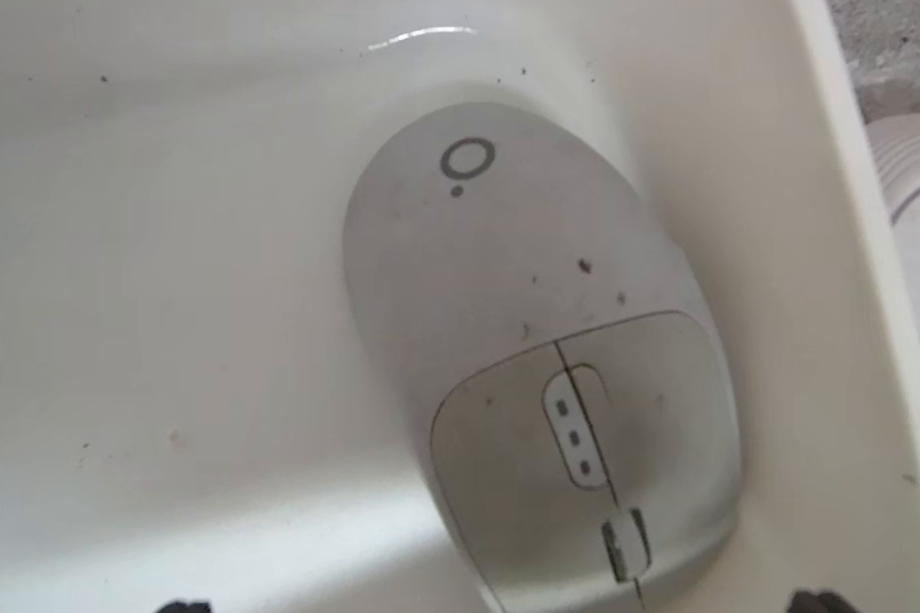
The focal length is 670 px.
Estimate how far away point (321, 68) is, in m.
0.148
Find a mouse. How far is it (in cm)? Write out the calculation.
Pixel: (527, 297)
Edge pixels: (409, 424), (701, 290)
Apparent size = sqrt((701 - 409)^2 + (424 - 290)^2) = 321 px
Actual size ≈ 5.9 cm
Depth = focal length * actual size / apparent size = 670 * 5.9 / 321 = 12.3 cm
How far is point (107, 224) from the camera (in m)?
0.137
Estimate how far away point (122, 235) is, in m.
0.137
